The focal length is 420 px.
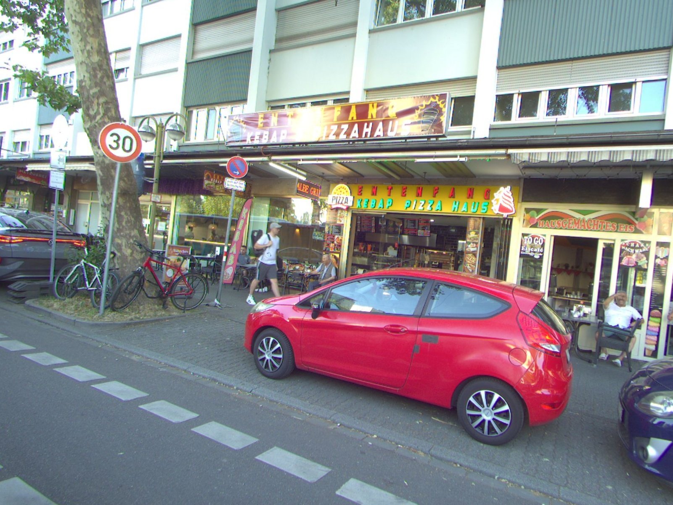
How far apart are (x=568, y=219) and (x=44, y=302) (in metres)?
10.1

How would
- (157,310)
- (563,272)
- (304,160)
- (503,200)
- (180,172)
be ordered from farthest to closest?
1. (180,172)
2. (563,272)
3. (304,160)
4. (503,200)
5. (157,310)

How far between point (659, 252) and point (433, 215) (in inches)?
182

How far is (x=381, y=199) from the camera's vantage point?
10.8 meters

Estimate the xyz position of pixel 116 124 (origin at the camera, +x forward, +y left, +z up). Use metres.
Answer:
(6.66, 3.39, 1.90)

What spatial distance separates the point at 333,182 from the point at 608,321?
736 cm

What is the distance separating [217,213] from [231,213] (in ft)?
3.66

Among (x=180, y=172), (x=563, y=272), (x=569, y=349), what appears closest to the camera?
(x=569, y=349)

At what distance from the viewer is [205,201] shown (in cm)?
1766

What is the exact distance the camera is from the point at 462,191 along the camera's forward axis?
9634 millimetres

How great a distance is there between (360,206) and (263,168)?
292 centimetres

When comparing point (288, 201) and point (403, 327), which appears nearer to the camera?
point (403, 327)

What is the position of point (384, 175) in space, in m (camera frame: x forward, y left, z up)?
(10.56, -1.23, 1.88)

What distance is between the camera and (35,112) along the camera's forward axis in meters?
20.8

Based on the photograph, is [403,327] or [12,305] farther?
[12,305]

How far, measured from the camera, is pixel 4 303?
25.0 feet

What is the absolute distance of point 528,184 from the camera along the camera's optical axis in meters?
8.87

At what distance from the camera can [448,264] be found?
15.4 metres

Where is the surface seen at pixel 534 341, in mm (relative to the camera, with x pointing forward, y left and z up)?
(3564, -1757, -759)

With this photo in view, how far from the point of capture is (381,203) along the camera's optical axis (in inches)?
421

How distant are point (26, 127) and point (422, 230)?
2115cm

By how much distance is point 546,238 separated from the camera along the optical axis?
8.64 metres

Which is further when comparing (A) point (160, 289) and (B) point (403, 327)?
(A) point (160, 289)
